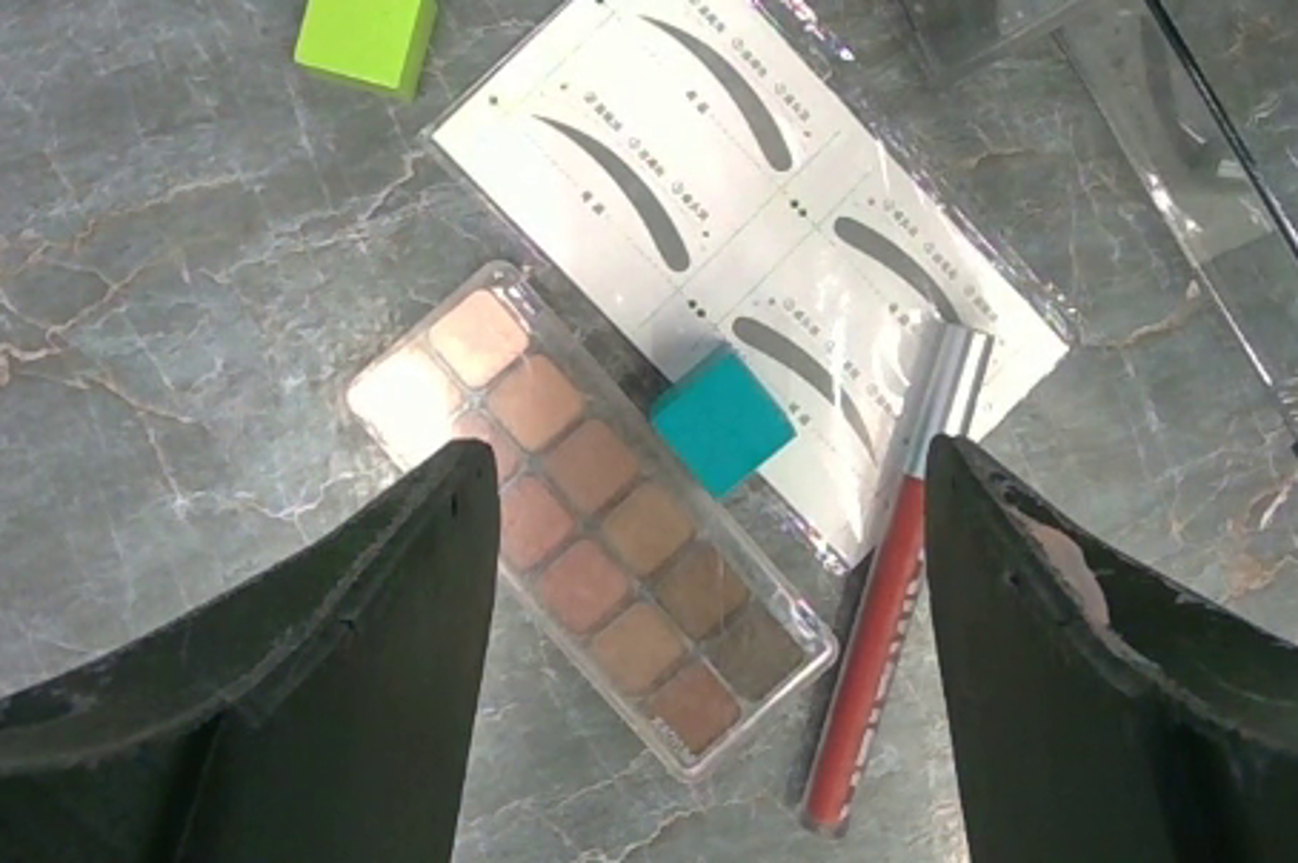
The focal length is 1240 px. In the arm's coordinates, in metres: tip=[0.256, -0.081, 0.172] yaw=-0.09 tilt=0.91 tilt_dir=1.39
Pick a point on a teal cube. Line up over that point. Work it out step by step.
Teal cube: pixel (724, 424)
Going straight down, the gripper lands at: (646, 406)
Gap right in the image ≈ 0.017 m
Gap up in the image ≈ -0.004 m
Image right, in the arm's axes = (cos(yaw), sin(yaw)) = (cos(-0.09), sin(-0.09)) = (0.996, -0.090)
Image up, in the arm's axes = (-sin(yaw), cos(yaw)) = (0.090, 0.996)
Move = gap right * image right + gap up * image up = 0.017 * (0.996, -0.090) + (-0.004) * (0.090, 0.996) = (0.017, -0.006) m
Goal = tip + move = (0.256, -0.081) + (0.017, -0.006) = (0.273, -0.087) m
Distance to move = sqrt(0.017^2 + (-0.006)^2) = 0.018 m
Already lined up (within 0.02 m)? 0.018 < 0.02, so yes
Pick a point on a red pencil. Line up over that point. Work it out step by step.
Red pencil: pixel (959, 352)
Going straight down, the gripper lands at: (646, 406)
Gap right in the image ≈ 0.080 m
Gap up in the image ≈ 0.011 m
Image right, in the arm's axes = (cos(yaw), sin(yaw)) = (cos(-0.09), sin(-0.09)) = (0.996, -0.090)
Image up, in the arm's axes = (-sin(yaw), cos(yaw)) = (0.090, 0.996)
Move = gap right * image right + gap up * image up = 0.080 * (0.996, -0.090) + 0.011 * (0.090, 0.996) = (0.081, 0.004) m
Goal = tip + move = (0.256, -0.081) + (0.081, 0.004) = (0.337, -0.077) m
Distance to move = sqrt(0.081^2 + 0.004^2) = 0.081 m
Already lined up (within 0.02 m)? 0.081 >= 0.02, so no
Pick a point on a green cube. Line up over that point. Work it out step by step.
Green cube: pixel (370, 7)
Going straight down, the gripper lands at: (646, 406)
Gap right in the image ≈ -0.062 m
Gap up in the image ≈ 0.091 m
Image right, in the arm's axes = (cos(yaw), sin(yaw)) = (cos(-0.09), sin(-0.09)) = (0.996, -0.090)
Image up, in the arm's axes = (-sin(yaw), cos(yaw)) = (0.090, 0.996)
Move = gap right * image right + gap up * image up = -0.062 * (0.996, -0.090) + 0.091 * (0.090, 0.996) = (-0.054, 0.096) m
Goal = tip + move = (0.256, -0.081) + (-0.054, 0.096) = (0.202, 0.015) m
Distance to move = sqrt((-0.054)^2 + 0.096^2) = 0.110 m
Already lined up (within 0.02 m)? 0.110 >= 0.02, so no
